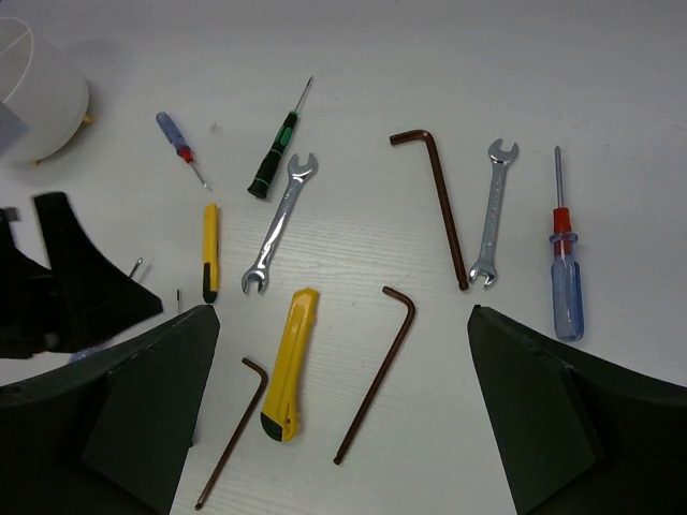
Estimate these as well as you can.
1. If the robot's leftward approach in the camera view was meant to end in line with the small hex key located at 247,362, which error did it make, stopped short or overshot?
Stopped short.
2. If arms enter from the left and right edges of the photo and the nearer arm always does the grasp, should the left arm take the blue screwdriver located at 569,317?
No.
3. A point one quarter of the way from the long hex key located at 388,290 toward the small hex key located at 247,362 lies on which side of the long hex key located at 388,290, left or right?
Left.
